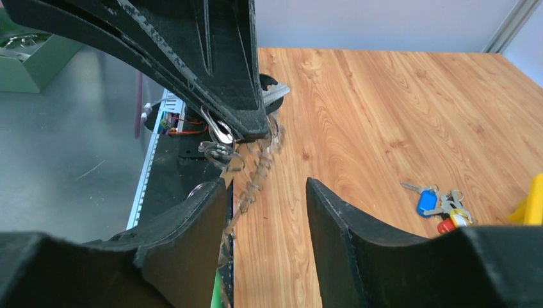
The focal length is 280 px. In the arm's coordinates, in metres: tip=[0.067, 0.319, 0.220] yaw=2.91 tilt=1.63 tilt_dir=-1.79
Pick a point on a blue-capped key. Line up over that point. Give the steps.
Blue-capped key: pixel (426, 203)
Spot straight below the gripper: (248, 298)
Offset right in the image ≈ 0.247 m
Offset up in the image ≈ 0.127 m
Image right, in the arm's axes = (cos(yaw), sin(yaw)) = (cos(2.91), sin(2.91)) = (-0.973, 0.230)
Image up, in the arm's axes = (-sin(yaw), cos(yaw)) = (-0.230, -0.973)
Move = offset right × image right + offset up × image up = 0.247 × (-0.973, 0.230) + 0.127 × (-0.230, -0.973) = (-0.270, -0.067) m
Target = tip + move = (0.067, 0.319) + (-0.270, -0.067) = (-0.203, 0.252) m
Length of the move = √((-0.270)² + (-0.067)²) = 0.278 m
Lined up already (within 0.02 m)? 0.278 ≥ 0.02, so no
